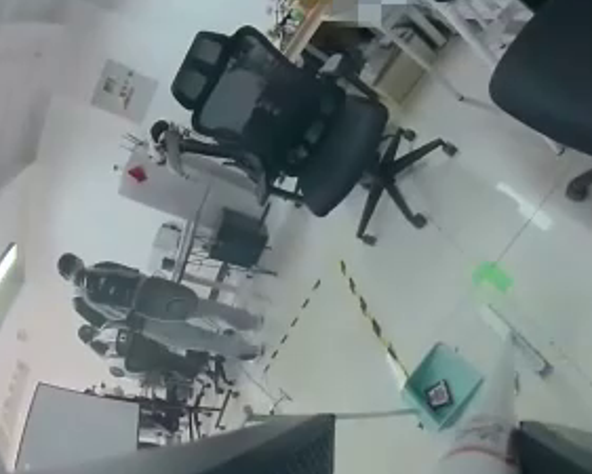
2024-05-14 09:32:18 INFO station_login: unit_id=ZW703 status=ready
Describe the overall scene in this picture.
This is a tilted view of a bright indoor workspace with a pale, shiny floor and black office chairs. People are visible on the left near desks and equipment, and black-and-yellow striped tape marks the floor. A teal dustpan with a small dark item in it sits near the bottom, by the dark parts of the gripper.

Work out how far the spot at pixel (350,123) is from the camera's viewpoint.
1.31 metres

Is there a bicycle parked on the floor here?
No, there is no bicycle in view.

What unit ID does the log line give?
The unit ID is ZW703.

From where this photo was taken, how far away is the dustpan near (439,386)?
0.97 metres

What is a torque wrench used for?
A torque wrench is used to tighten bolts or nuts to a specific torque.

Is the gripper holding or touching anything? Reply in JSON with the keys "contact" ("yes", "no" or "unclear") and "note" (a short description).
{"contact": "unclear", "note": "Dark gripper parts show at the bottom edge with a pale, blurry object between them, but contact can't be confirmed."}

